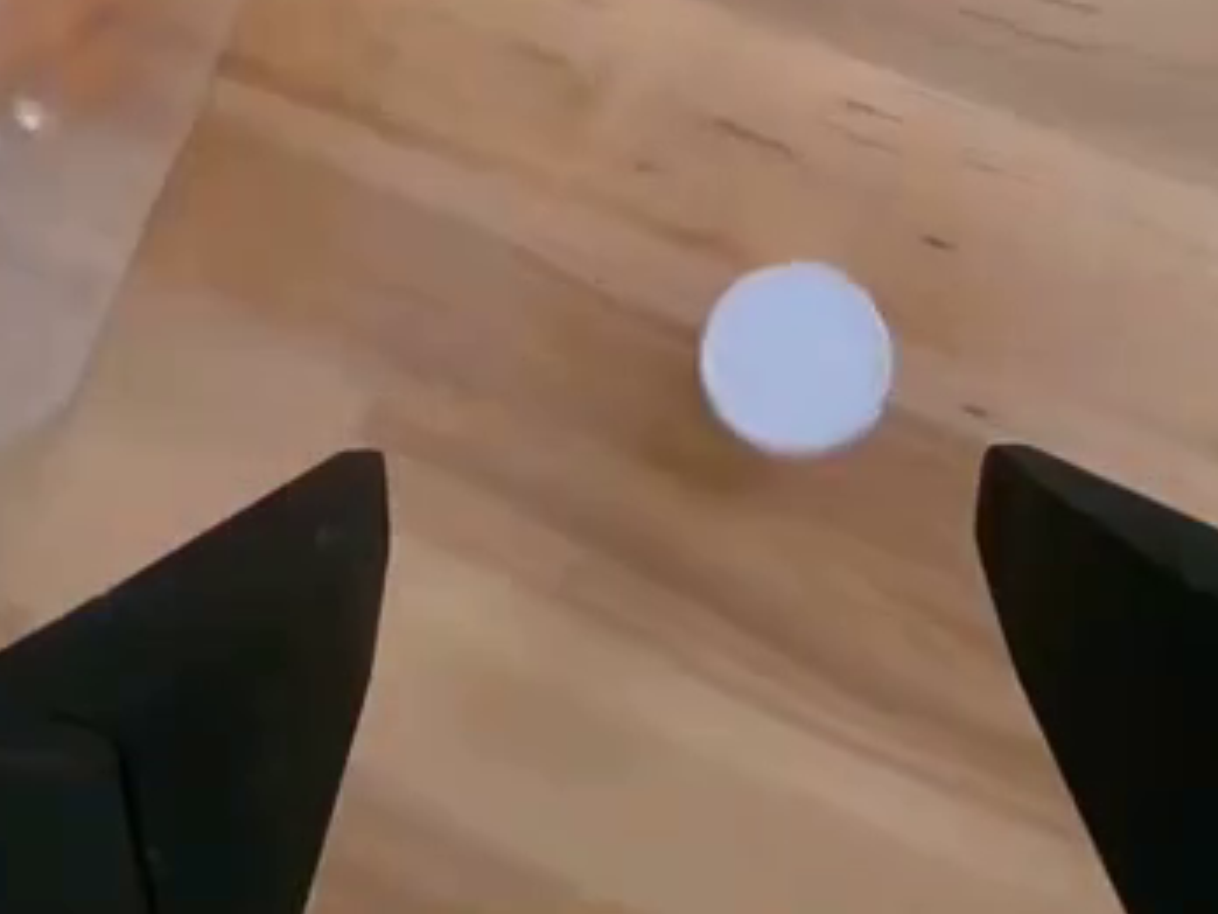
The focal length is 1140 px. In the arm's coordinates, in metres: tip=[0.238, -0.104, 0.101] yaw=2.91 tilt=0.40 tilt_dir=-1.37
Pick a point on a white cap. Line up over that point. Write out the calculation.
White cap: at (796, 348)
Spot straight below the gripper: (733, 422)
Gap right in the picture ≈ 0.009 m
Gap up in the picture ≈ 0.010 m
Picture right, in the arm's axes = (cos(yaw), sin(yaw)) = (cos(2.91), sin(2.91)) = (-0.973, 0.230)
Picture up, in the arm's axes = (-sin(yaw), cos(yaw)) = (-0.230, -0.973)
Move = gap right × picture right + gap up × picture up = 0.009 × (-0.973, 0.230) + 0.010 × (-0.230, -0.973) = (-0.011, -0.008) m
New position = tip + move = (0.238, -0.104) + (-0.011, -0.008) = (0.227, -0.112) m
Distance to move = √((-0.011)² + (-0.008)²) = 0.014 m
Lined up to begin with (within 0.02 m)? 0.014 < 0.02, so yes
